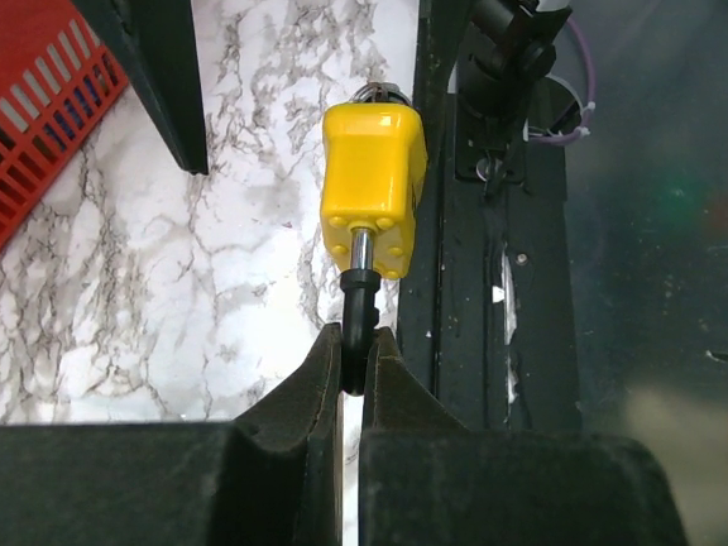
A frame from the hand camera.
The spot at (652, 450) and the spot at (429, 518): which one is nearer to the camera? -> The spot at (429, 518).
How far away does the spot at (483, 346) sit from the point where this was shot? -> About 0.432 metres.
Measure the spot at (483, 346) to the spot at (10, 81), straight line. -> About 0.427 metres.
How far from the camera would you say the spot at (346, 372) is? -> About 0.106 metres.
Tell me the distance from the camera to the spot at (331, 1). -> About 0.580 metres.
